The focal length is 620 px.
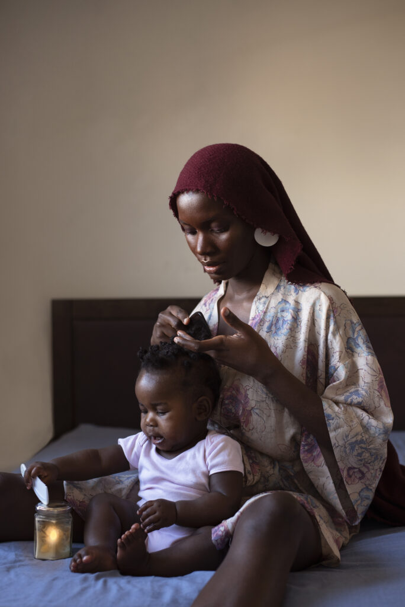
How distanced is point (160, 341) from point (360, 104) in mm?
1703

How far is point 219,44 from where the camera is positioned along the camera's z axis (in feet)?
9.05

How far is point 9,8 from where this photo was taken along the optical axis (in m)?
2.80

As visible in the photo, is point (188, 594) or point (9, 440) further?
point (9, 440)

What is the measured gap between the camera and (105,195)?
2.82 metres

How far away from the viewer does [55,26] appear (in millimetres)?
2799

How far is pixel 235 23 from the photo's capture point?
2.75 metres

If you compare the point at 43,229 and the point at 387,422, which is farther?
the point at 43,229

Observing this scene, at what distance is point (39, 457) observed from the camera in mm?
2238

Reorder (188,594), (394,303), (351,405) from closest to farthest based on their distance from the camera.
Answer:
(188,594), (351,405), (394,303)

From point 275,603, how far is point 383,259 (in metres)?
1.98

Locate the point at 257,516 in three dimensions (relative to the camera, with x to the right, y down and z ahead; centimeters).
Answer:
(9, 36, 106)

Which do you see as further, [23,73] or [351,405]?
[23,73]

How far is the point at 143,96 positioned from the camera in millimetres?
2793

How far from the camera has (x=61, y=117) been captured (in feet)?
9.22

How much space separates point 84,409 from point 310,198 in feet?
4.50

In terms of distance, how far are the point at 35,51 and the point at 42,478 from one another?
84.7 inches

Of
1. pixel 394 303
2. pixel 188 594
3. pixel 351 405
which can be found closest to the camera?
pixel 188 594

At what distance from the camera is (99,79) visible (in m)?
2.80

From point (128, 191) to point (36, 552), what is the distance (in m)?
1.85

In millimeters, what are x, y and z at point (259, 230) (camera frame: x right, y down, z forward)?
(132, -169, 1454)

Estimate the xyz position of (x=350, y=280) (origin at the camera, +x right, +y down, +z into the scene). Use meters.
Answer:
(0.65, -0.10, 2.75)

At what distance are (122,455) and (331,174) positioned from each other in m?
1.74
